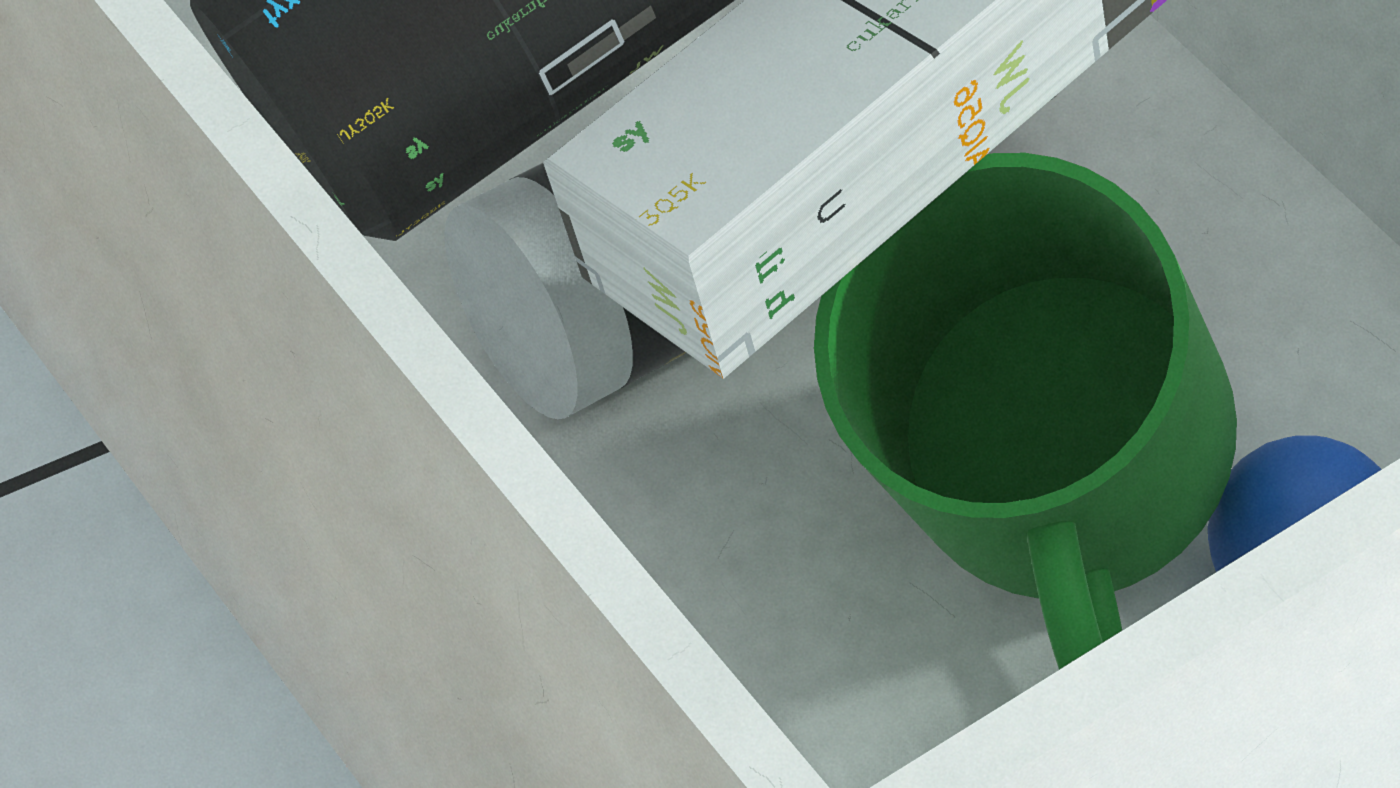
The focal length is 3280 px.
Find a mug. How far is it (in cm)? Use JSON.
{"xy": [1034, 387], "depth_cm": 73.0}
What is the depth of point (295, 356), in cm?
59.9
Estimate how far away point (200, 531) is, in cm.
71.4
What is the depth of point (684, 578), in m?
0.732
